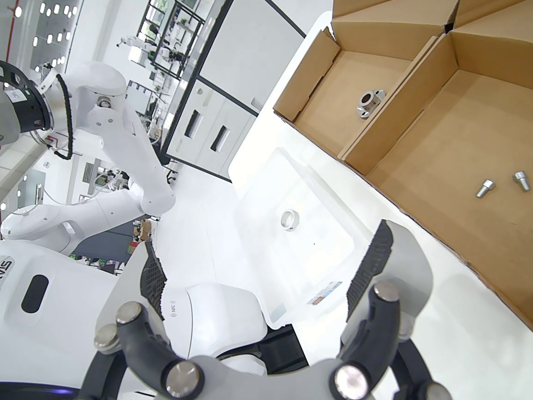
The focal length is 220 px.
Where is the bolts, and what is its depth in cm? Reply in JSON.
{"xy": [484, 188], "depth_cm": 24.0}
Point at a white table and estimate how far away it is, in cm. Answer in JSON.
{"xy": [447, 318], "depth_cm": 24.7}
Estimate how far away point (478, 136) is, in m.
0.261
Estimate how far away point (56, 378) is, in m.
0.312
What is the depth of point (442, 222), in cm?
27.3
